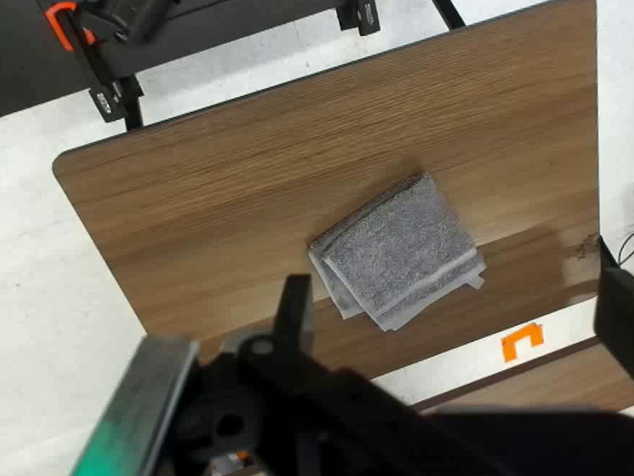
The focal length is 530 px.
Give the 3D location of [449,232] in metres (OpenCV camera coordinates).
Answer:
(0.171, -0.007, 0.666)

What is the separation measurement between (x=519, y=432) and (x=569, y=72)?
63.0 centimetres

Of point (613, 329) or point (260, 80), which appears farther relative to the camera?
point (260, 80)

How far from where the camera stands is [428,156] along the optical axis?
63.6 cm

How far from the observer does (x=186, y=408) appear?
10.7cm

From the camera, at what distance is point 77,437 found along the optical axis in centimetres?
161.0

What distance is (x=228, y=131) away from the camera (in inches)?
23.16

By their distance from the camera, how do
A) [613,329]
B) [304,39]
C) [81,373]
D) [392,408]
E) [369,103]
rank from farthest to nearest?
[81,373] > [304,39] > [369,103] > [613,329] > [392,408]

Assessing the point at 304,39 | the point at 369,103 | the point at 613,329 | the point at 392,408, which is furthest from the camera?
the point at 304,39

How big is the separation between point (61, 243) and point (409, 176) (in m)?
1.002

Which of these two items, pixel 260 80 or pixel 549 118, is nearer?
pixel 549 118

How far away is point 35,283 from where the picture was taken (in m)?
1.372

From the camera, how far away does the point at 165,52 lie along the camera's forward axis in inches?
22.35

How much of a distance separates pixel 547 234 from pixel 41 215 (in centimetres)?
112.3

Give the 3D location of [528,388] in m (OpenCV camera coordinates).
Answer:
(0.371, 0.264, 0.891)

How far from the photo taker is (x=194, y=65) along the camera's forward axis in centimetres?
118.7

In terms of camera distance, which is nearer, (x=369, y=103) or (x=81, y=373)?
(x=369, y=103)

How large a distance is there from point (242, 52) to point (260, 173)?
67.1cm

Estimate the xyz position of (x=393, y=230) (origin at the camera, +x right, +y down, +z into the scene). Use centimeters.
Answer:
(9.6, -0.9, 65.3)

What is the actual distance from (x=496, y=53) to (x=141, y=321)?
0.539 metres

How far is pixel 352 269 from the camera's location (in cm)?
67.0

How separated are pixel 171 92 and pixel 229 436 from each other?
3.933 feet

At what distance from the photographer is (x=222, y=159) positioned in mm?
602
